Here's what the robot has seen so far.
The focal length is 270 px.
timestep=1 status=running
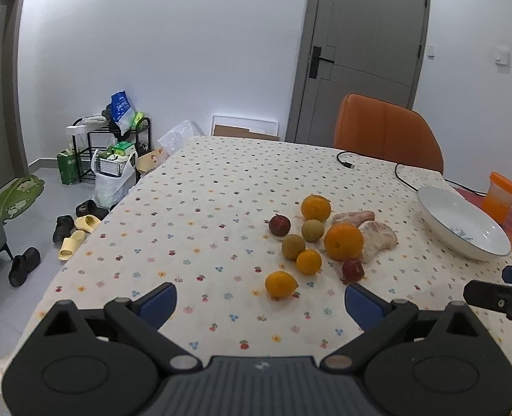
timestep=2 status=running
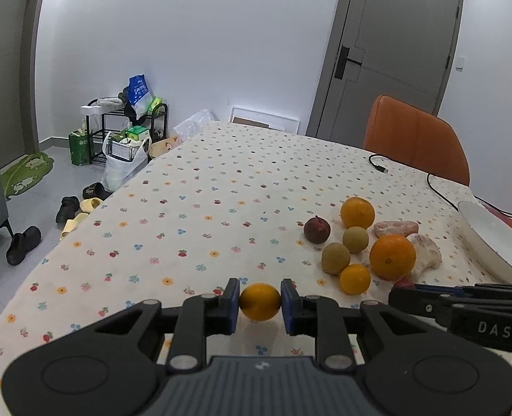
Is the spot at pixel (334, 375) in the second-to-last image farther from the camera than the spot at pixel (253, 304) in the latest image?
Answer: No
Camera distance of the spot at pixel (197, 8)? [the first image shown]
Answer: 139.1 centimeters
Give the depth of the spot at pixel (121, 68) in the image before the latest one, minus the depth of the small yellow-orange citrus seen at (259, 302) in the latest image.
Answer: 146.6 centimeters
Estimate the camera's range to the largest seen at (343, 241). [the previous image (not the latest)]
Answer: 26.4 centimeters
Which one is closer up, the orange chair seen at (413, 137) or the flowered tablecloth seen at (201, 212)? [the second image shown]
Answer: The flowered tablecloth
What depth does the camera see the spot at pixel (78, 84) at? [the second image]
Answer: 170.5 centimeters
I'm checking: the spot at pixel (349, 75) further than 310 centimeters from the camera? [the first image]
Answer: No
